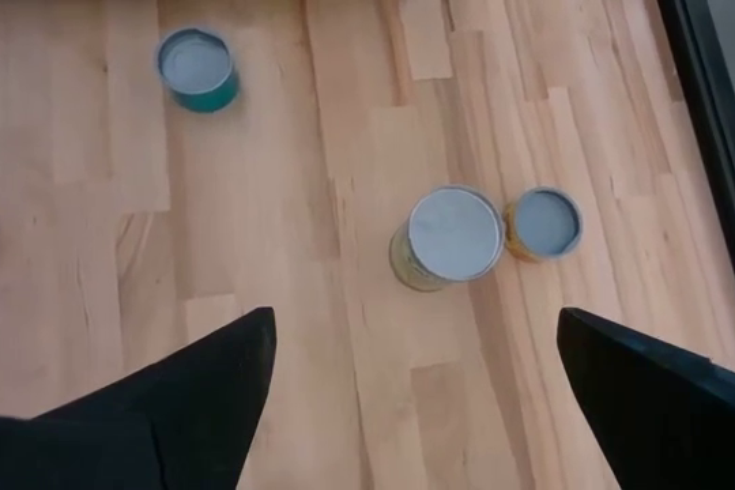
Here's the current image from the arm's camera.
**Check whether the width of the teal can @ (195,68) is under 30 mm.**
No.

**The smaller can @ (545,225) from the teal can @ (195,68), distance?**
That's roughly 335 mm.

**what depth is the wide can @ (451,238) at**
Somewhere near 309 mm.

